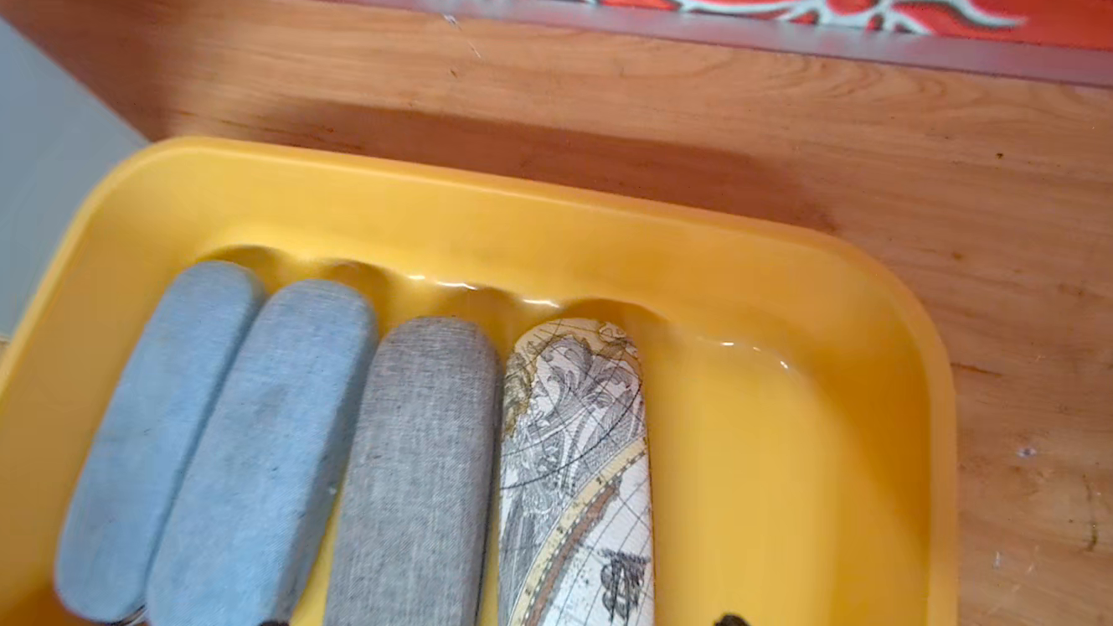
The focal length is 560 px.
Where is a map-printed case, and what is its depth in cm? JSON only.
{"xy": [575, 533], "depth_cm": 21.2}
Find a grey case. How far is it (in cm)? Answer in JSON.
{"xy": [409, 525], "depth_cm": 22.2}
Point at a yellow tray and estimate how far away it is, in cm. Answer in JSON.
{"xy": [498, 184], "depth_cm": 22.7}
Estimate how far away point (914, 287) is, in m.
0.258
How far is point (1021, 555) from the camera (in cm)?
22.1
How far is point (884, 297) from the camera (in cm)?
19.1
